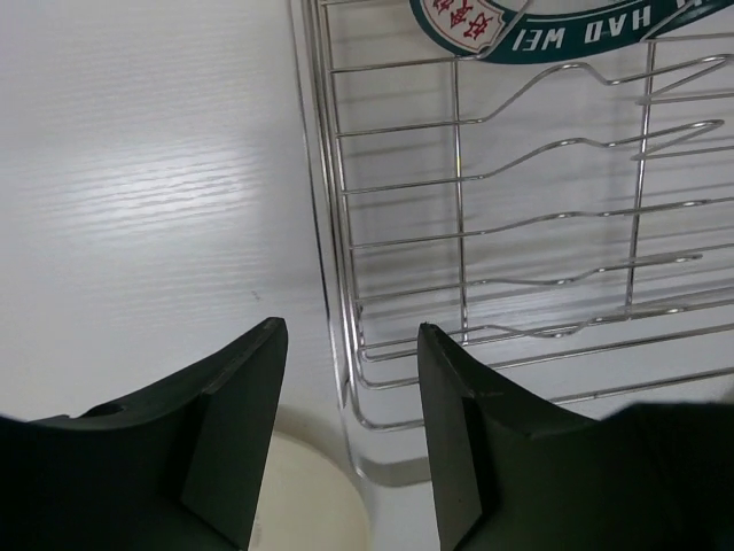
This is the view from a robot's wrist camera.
After the wrist spins the camera 360 degrees about its viewing axis, where does the dark-blue-rimmed plate near (562,29) appear, right or left?

Right

Suppose the arm on whichever side of the frame is closer handles the dark-blue-rimmed plate near (562,29). Is that the left-side arm?

No

